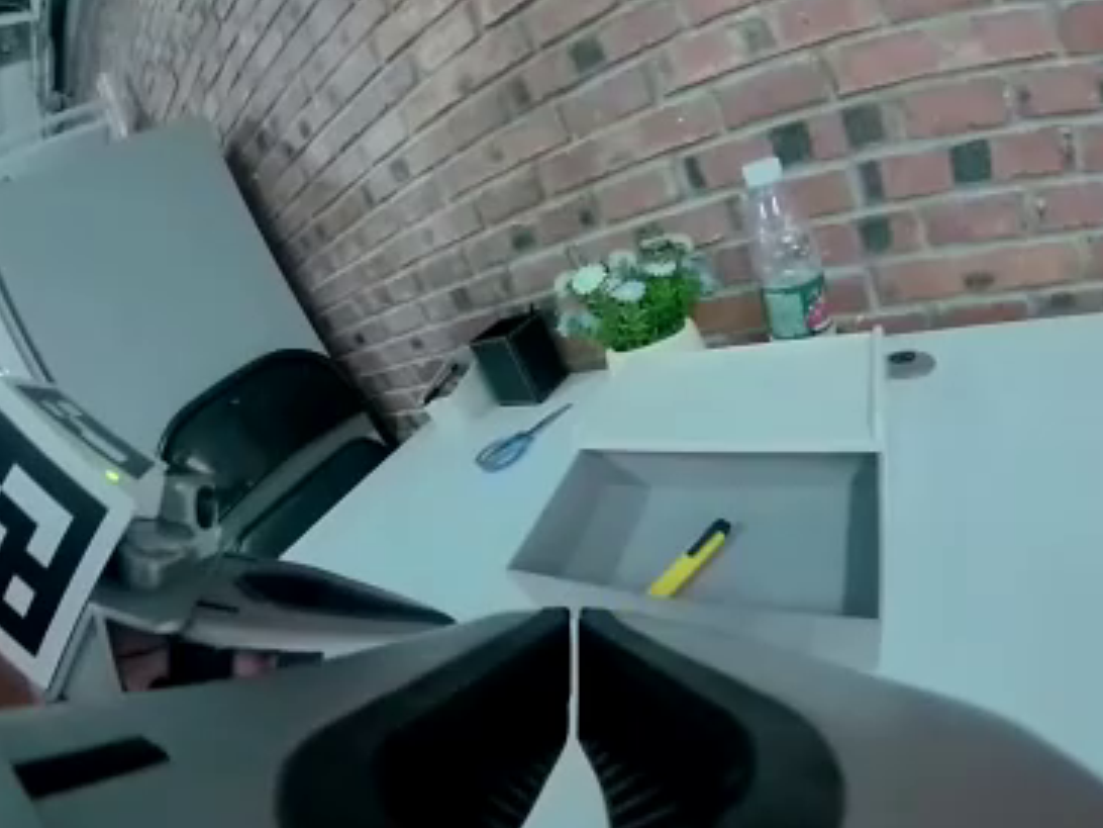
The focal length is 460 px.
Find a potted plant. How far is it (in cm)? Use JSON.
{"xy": [628, 301], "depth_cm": 47.8}
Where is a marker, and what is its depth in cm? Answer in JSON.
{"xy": [716, 532], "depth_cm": 31.4}
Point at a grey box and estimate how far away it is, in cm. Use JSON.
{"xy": [804, 547], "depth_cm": 28.5}
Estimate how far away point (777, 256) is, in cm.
38.8
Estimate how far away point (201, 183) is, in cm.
71.7
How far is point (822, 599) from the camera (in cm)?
24.9
